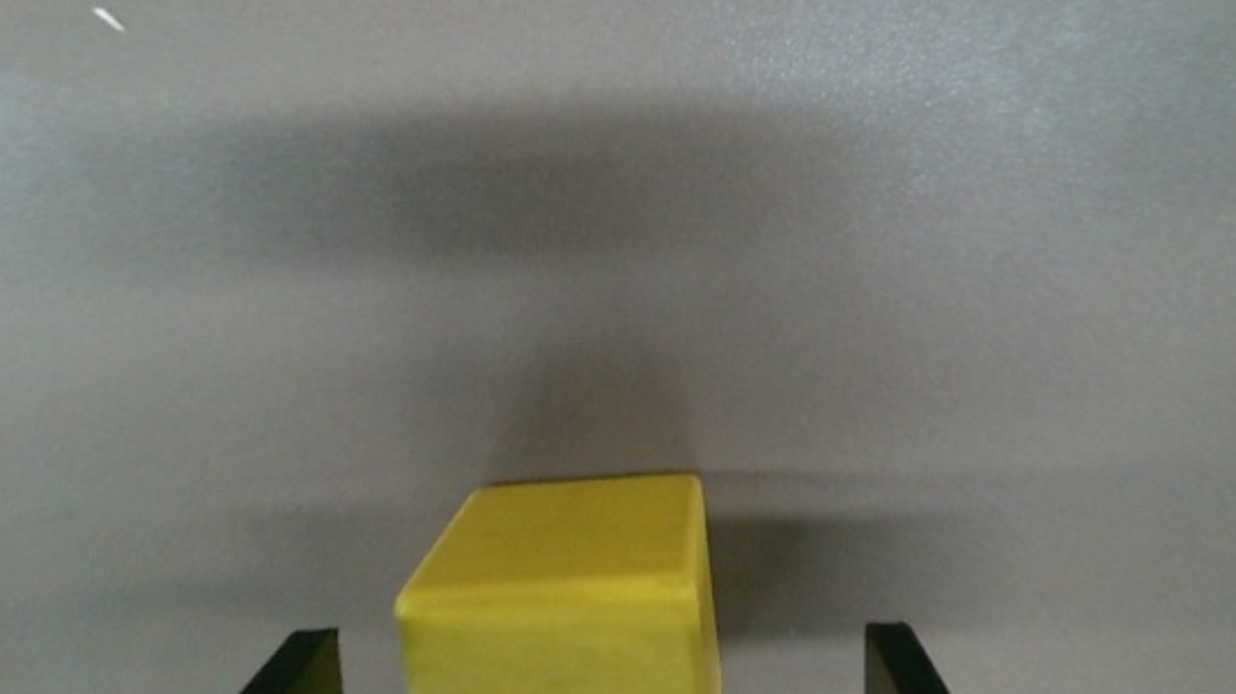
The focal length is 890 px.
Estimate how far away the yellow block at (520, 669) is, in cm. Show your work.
Real size ~ 5.1 cm
Opposite edges: (409, 677), (714, 656)
Apparent size = sqrt((714 - 409)**2 + (677 - 656)**2) = 306 px
Depth = focal length * real size / apparent size = 890 * 5.1 / 306 = 14.8 cm
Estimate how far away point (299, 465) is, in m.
0.192
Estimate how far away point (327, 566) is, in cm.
19.7
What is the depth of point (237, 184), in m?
0.180
